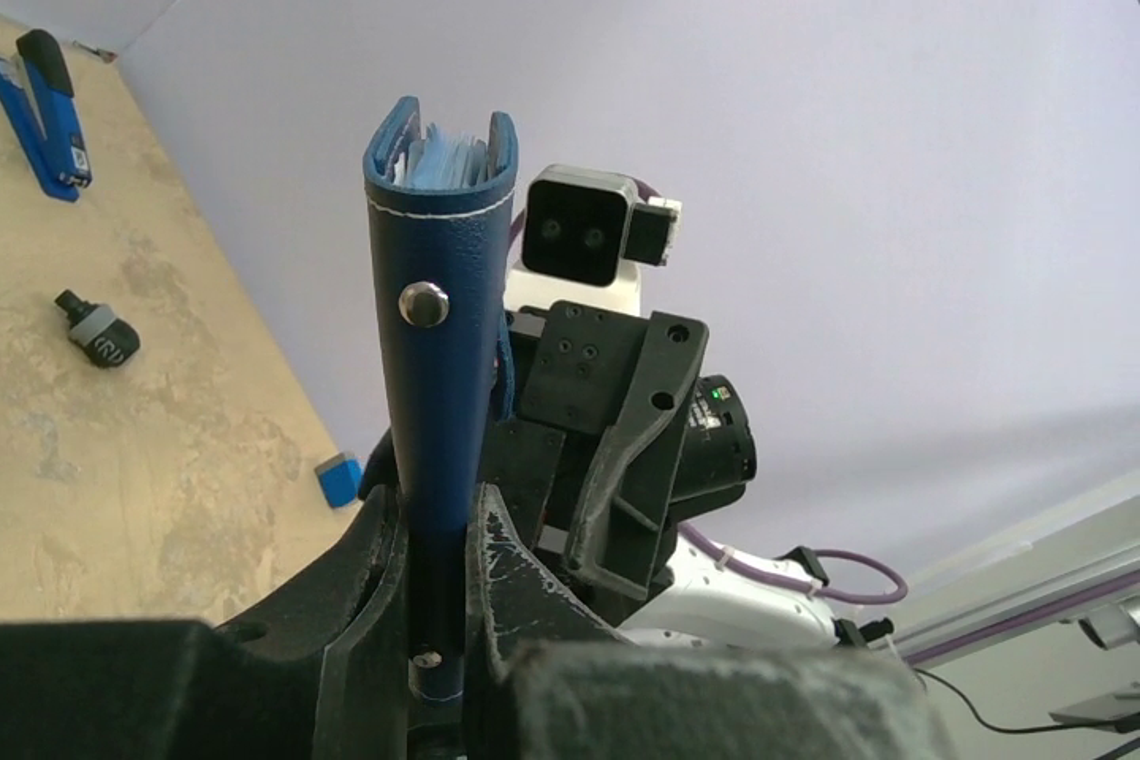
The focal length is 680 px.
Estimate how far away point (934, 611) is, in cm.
68.4
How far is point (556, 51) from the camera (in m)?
0.72
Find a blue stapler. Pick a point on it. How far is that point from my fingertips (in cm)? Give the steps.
Where the fingertips would meet: at (443, 502), depth ~ 14.8 cm
Blue stapler: at (32, 83), depth ~ 59.6 cm
Ahead = object depth - fingertip depth = 59.6 - 14.8 = 44.8 cm
Right of the fingertips ~ -38.8 cm
Down from the fingertips ~ -29.4 cm
Total distance = sqrt(ahead**2 + right**2 + down**2) = sqrt(44.8**2 + (-38.8)**2 + (-29.4)**2) = 66.2 cm
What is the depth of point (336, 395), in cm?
81.7
